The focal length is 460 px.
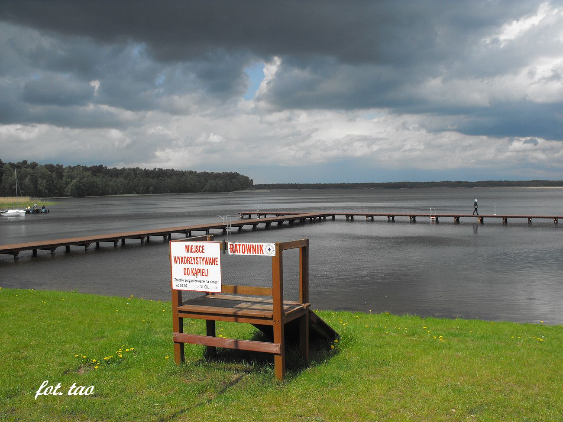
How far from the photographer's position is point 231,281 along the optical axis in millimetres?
21156

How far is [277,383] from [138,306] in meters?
7.72

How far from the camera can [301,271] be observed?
24.3 ft

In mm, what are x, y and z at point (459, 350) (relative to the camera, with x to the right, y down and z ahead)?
(3059, 2407, 7961)

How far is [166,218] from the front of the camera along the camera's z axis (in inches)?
2940

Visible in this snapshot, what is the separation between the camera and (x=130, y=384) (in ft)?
20.7

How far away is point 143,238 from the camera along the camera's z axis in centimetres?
3950

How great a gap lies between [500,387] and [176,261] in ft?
15.9

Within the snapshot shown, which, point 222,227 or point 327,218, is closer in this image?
point 222,227

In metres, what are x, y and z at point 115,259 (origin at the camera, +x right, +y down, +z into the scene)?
(-10.38, 3.06, 28.92)

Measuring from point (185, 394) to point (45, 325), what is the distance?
497 centimetres

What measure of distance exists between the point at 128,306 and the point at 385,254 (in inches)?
793

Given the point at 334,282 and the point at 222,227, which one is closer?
the point at 334,282

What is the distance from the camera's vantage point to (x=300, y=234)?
45.5 m

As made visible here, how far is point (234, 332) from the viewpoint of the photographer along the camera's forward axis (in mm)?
9320

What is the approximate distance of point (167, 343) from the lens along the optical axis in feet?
27.4

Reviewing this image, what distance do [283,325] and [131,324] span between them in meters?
4.84

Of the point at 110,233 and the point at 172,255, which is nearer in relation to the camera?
the point at 172,255

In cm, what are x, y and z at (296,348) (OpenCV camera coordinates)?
(24, 222, 746)

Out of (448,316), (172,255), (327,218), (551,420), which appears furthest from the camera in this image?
(327,218)

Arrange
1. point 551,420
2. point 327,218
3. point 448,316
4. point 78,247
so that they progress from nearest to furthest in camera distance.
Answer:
1. point 551,420
2. point 448,316
3. point 78,247
4. point 327,218

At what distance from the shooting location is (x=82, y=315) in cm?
1076

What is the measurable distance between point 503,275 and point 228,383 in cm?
1938
